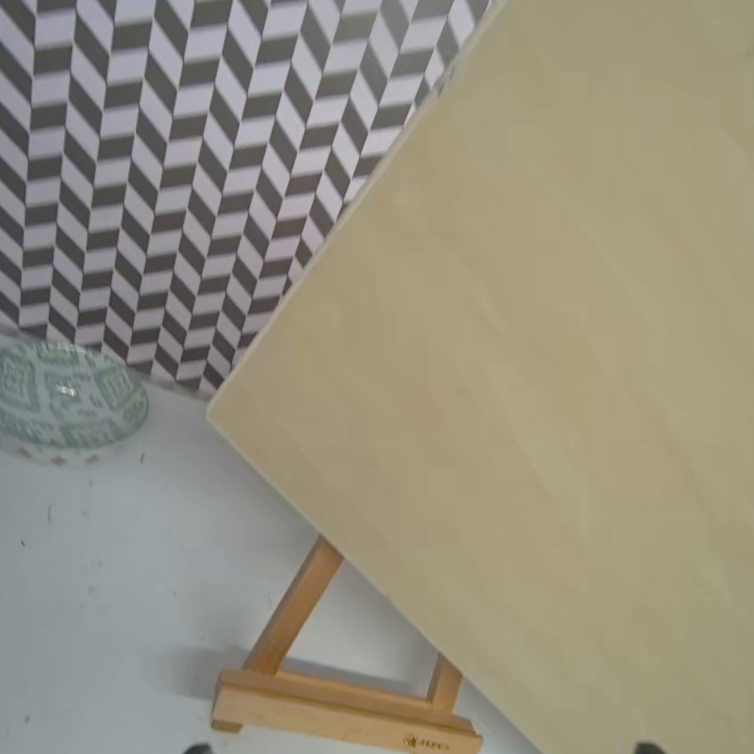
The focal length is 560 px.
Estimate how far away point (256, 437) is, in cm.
26.3
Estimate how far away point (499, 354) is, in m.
0.22
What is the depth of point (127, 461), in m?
0.50
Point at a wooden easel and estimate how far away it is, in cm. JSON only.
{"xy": [262, 697], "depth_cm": 36.6}
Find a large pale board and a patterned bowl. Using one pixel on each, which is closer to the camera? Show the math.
Large pale board: at (682, 383), depth ≈ 21.3 cm
Patterned bowl: at (59, 401), depth ≈ 49.6 cm
Depths: 21.3 < 49.6
Closer: large pale board
